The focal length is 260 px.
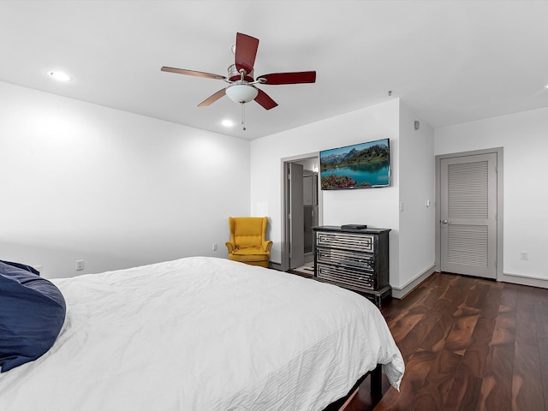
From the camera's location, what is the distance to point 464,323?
2.65 metres

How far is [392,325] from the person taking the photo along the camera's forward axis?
8.60 ft

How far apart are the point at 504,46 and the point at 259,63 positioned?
7.02 ft

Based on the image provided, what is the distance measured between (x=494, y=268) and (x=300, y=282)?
4.02 m

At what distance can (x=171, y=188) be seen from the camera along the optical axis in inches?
166

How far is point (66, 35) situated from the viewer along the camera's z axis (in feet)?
6.95

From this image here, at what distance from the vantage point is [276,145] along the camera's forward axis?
4895 millimetres

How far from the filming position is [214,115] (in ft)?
12.8

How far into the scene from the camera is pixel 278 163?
487 centimetres

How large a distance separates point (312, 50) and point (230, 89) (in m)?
0.82

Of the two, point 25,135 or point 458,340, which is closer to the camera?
point 458,340

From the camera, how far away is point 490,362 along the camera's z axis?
6.56 ft

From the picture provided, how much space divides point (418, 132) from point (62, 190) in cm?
493

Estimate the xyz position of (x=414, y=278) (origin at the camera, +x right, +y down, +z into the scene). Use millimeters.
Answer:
(2022, 1051, 3771)

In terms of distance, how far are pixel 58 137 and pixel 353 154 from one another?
3.78 m

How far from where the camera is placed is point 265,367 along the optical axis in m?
0.97

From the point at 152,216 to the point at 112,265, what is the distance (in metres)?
0.85

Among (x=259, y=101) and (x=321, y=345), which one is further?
(x=259, y=101)

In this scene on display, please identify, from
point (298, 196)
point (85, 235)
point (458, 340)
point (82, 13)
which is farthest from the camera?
point (298, 196)

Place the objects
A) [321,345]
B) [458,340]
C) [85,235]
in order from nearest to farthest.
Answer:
[321,345] < [458,340] < [85,235]

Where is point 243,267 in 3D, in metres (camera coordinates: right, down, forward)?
(-0.26, 0.53, 2.23)

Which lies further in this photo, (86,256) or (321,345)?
(86,256)

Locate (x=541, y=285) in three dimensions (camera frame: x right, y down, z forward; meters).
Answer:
(3.76, 1.12, 3.69)
